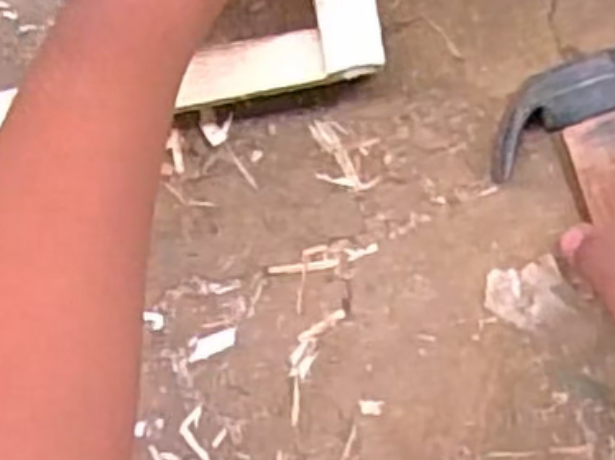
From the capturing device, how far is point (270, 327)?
504 mm

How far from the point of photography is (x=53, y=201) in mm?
292

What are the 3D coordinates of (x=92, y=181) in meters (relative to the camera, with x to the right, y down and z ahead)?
(-0.066, -0.015, 0.304)

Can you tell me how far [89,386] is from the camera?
0.28 m

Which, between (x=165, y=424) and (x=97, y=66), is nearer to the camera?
(x=97, y=66)

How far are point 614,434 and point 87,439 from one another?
1.051 feet

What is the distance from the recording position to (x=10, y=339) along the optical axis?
10.28 inches

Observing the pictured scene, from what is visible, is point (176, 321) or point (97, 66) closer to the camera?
point (97, 66)

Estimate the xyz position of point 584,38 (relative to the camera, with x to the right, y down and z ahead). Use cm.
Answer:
(13.0, -9.2, 50.8)

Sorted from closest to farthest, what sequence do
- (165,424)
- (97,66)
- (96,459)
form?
1. (96,459)
2. (97,66)
3. (165,424)

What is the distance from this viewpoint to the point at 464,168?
508mm

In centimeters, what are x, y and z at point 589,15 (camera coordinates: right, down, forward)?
(13.2, -10.3, 50.7)

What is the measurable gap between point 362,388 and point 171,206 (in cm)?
13.1

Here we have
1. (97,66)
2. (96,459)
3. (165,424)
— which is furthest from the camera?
(165,424)

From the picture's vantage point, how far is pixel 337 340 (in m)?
0.50

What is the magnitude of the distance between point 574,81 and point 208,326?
20.7 centimetres

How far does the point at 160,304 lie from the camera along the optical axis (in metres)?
0.50

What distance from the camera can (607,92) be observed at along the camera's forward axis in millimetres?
483

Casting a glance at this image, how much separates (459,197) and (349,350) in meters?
0.09

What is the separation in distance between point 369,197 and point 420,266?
0.138ft

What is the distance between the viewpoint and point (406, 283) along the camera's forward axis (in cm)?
50.5

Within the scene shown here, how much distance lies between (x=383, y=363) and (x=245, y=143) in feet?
0.42
